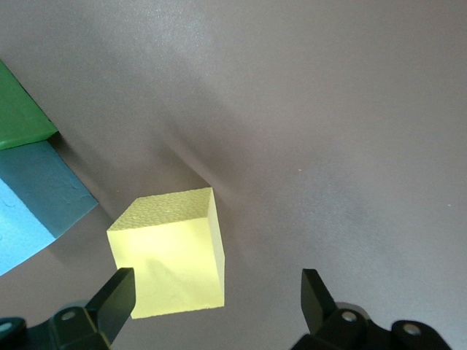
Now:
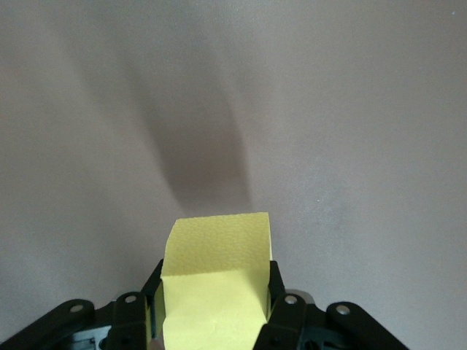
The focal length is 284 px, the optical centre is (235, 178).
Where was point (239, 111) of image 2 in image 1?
[301, 324]
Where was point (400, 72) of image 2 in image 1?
[425, 254]
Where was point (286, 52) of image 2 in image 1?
[326, 274]
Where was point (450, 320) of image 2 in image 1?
out of view
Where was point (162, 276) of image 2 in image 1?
on the gripper
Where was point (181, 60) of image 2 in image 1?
[241, 307]
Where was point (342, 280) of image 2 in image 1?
out of view
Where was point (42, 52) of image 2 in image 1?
[125, 339]
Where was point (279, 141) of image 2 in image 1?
hidden
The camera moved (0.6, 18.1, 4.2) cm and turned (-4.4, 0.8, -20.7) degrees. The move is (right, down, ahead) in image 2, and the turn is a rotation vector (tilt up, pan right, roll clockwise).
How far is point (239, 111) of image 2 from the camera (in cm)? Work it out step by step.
Match in image 1: (301, 324)
Lens distortion: small
Without the rotation = (301, 324) rotated by (4.4, -0.8, 20.7) degrees = (245, 310)
Parallax in y = 310 - 111 = 199 px
Pixels from centre = 310 - 178 = 132 px
Depth = (focal length · move down - pixels from centre · move ahead) / parallax = (284 · 18.1 - 132 · 4.2) / 199 = (5140.4 - 554.4) / 199 = 4586 / 199 = 23.0 cm
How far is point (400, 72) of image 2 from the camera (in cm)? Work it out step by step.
Match in image 1: (425, 254)
Lens distortion: small
Without the rotation = (425, 254) rotated by (4.4, -0.8, 20.7) degrees = (381, 290)
Parallax in y = 290 - 72 = 218 px
Pixels from centre = 290 - 178 = 112 px
Depth = (focal length · move down - pixels from centre · move ahead) / parallax = (284 · 18.1 - 112 · 4.2) / 218 = (5140.4 - 470.4) / 218 = 4670 / 218 = 21.4 cm
